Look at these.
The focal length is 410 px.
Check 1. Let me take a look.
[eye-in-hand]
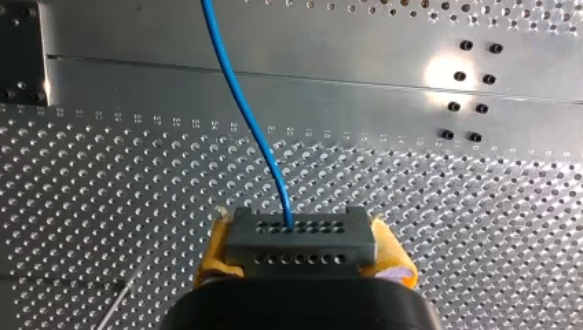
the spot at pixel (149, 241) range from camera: 0.477 metres
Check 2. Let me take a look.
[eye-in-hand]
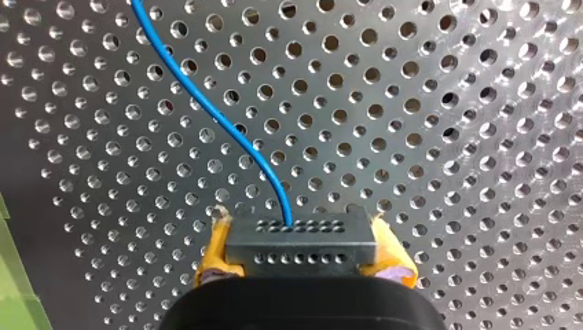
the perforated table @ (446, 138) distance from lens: 0.240 metres
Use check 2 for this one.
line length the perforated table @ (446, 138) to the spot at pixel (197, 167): 0.150 metres
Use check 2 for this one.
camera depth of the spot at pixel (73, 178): 0.267 metres
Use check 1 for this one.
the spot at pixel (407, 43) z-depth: 0.412 metres
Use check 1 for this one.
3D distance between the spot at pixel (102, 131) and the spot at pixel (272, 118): 0.180 metres
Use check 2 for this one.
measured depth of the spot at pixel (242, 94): 0.237 metres
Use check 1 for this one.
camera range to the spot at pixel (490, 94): 0.429 metres
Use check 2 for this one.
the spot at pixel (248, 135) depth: 0.247 metres
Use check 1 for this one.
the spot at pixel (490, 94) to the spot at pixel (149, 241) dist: 0.405 metres
